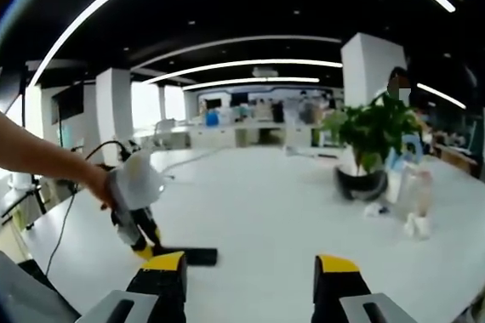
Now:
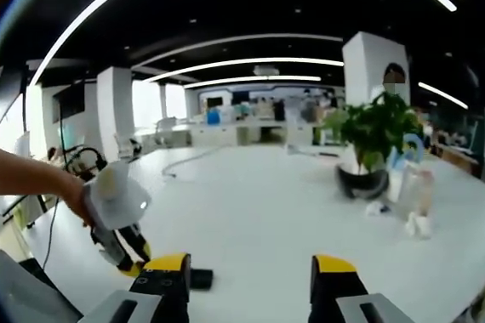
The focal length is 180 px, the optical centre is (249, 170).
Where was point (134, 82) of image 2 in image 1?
[133, 83]
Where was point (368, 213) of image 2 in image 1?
[366, 214]
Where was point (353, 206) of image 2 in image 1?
[352, 207]
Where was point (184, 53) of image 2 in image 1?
[183, 55]
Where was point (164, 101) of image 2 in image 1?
[163, 103]
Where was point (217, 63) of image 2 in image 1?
[216, 64]
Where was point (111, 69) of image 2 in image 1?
[110, 70]
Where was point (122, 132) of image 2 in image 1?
[120, 133]
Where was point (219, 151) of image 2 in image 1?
[218, 153]
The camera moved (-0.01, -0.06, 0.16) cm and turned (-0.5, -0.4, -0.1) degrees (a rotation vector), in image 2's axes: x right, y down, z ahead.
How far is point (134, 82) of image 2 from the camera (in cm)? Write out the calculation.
In image 1: (133, 83)
Lens distortion: too large to triangulate
Depth ≈ 398.2 cm
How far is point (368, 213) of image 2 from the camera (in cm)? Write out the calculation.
In image 1: (366, 214)
Lens distortion: too large to triangulate
Depth ≈ 37.7 cm
